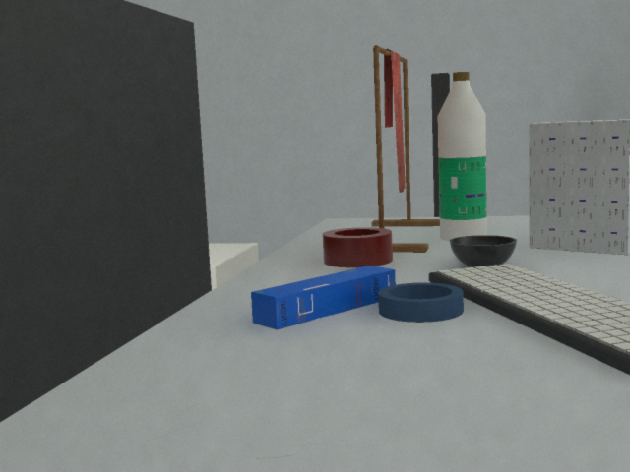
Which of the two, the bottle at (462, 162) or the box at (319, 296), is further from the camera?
The bottle

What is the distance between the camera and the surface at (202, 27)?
4869 millimeters

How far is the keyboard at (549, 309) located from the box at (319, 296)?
260 millimeters

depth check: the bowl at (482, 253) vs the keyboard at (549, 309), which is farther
The bowl

